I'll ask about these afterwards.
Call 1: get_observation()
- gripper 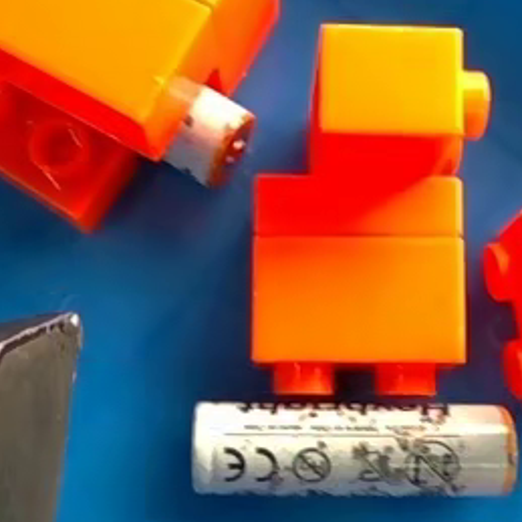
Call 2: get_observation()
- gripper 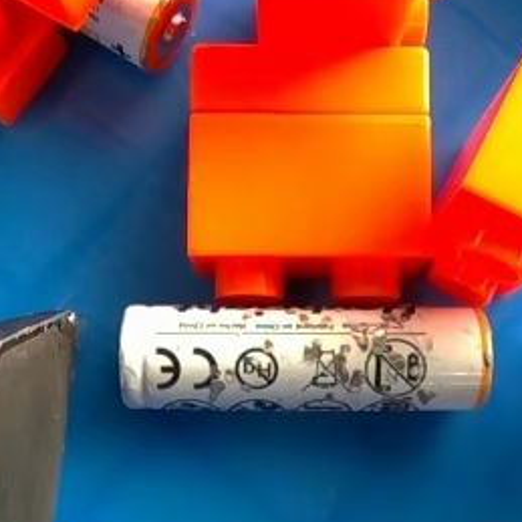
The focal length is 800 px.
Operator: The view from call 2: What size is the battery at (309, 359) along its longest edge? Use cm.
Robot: 4.7 cm
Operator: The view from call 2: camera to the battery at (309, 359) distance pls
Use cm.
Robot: 10.0 cm
